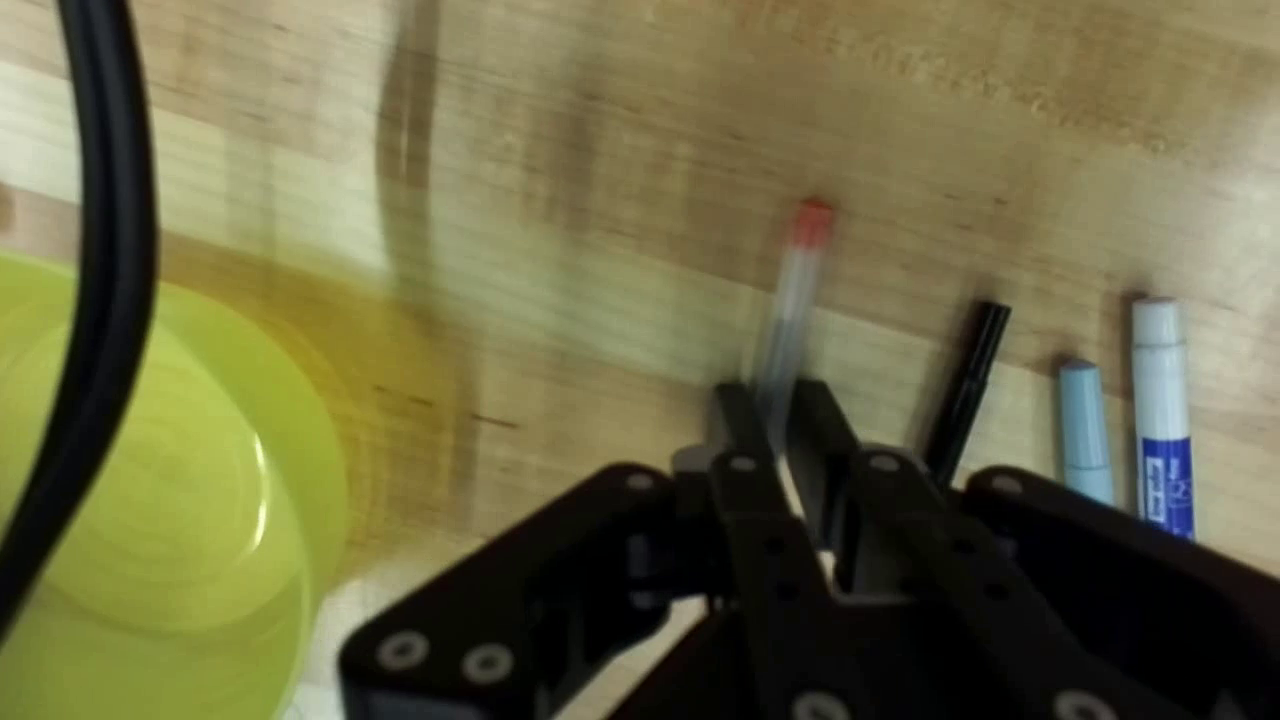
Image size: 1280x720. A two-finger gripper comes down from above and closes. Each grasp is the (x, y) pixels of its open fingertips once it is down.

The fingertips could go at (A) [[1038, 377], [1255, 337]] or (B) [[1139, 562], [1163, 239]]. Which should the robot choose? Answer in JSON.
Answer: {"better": "B", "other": "blocked"}

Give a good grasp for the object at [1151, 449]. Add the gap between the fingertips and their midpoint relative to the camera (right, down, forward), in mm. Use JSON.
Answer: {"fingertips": [[1140, 232], [1158, 569]], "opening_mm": 81, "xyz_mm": [117, 11, 169]}

